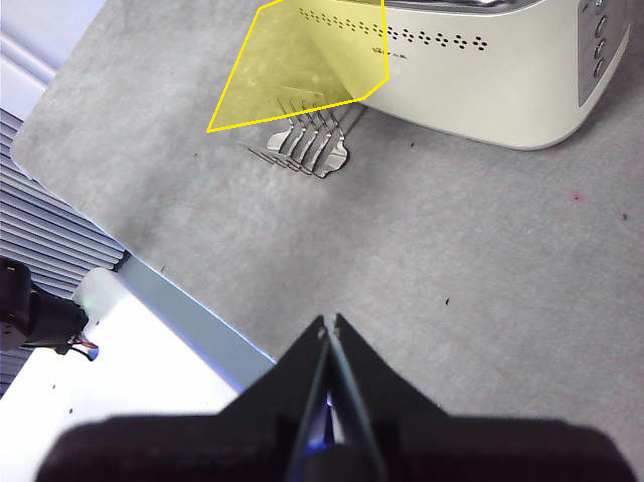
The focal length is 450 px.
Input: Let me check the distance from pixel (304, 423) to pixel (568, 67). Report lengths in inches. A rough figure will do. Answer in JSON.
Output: {"result_in": 12}
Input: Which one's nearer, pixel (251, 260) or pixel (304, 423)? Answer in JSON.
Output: {"result": "pixel (304, 423)"}
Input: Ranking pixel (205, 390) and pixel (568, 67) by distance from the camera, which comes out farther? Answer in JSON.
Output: {"result": "pixel (205, 390)"}
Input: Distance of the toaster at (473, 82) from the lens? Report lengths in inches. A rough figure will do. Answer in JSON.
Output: {"result_in": 13}
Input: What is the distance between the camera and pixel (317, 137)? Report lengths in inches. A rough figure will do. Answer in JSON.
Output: {"result_in": 20}
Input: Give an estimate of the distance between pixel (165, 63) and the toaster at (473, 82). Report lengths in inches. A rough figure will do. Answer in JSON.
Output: {"result_in": 22}
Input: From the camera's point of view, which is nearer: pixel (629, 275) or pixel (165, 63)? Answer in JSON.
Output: {"result": "pixel (629, 275)"}
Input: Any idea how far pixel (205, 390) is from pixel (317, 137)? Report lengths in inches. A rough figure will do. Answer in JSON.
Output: {"result_in": 12}
